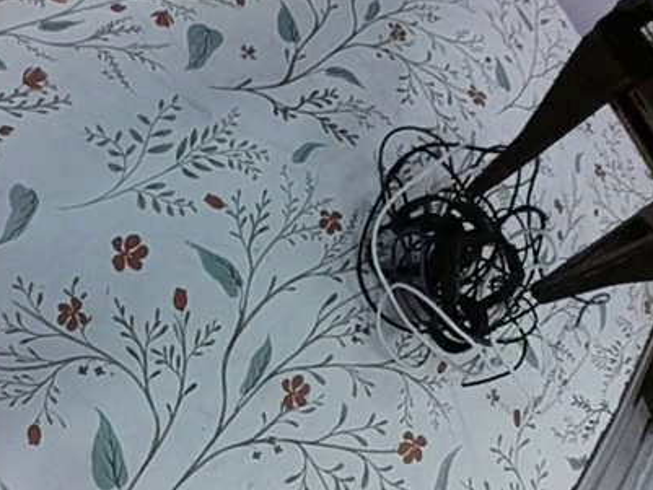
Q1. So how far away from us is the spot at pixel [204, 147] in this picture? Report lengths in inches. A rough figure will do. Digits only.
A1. 10

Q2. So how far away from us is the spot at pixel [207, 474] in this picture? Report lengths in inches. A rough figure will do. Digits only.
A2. 8

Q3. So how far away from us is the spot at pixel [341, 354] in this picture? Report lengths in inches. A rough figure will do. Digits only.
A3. 10

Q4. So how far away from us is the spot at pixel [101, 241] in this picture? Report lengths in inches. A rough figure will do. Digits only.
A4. 9

